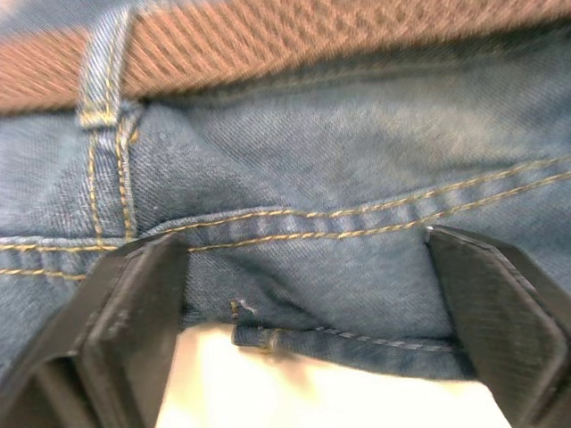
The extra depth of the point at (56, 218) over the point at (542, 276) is 3 cm.
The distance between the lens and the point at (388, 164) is 10 cm.
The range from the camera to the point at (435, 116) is 10 cm.
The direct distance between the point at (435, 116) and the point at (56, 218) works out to 12 cm.
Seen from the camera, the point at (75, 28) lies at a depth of 12 cm.
